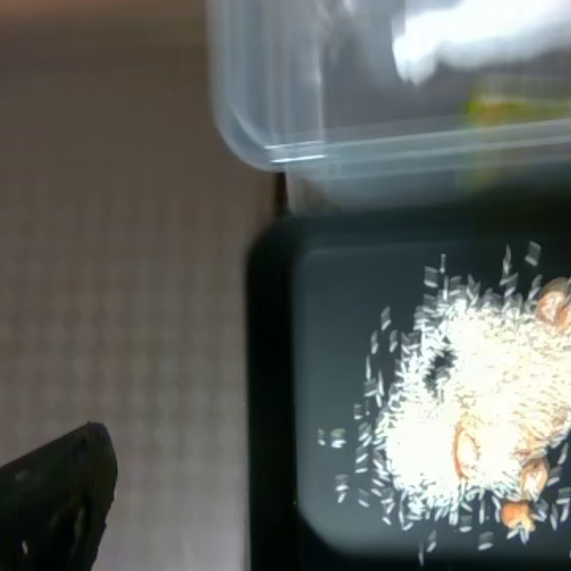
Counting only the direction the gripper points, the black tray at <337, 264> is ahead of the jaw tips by 7 in.
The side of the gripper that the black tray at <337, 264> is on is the left.
